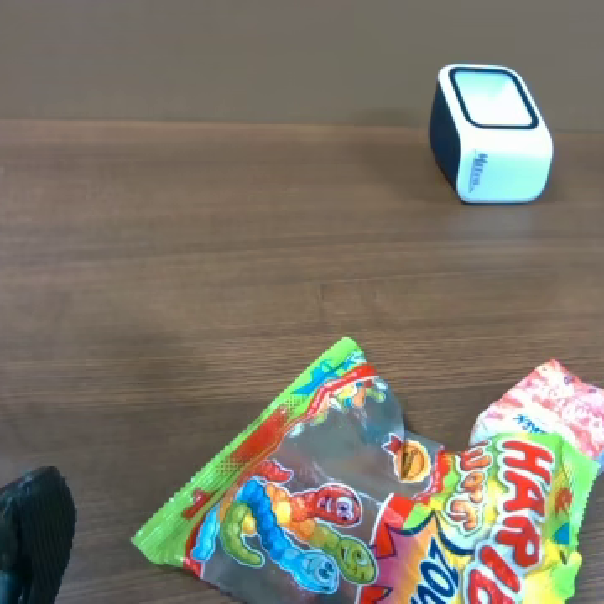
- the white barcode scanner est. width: 111 millimetres
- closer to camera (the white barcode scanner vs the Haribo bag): the Haribo bag
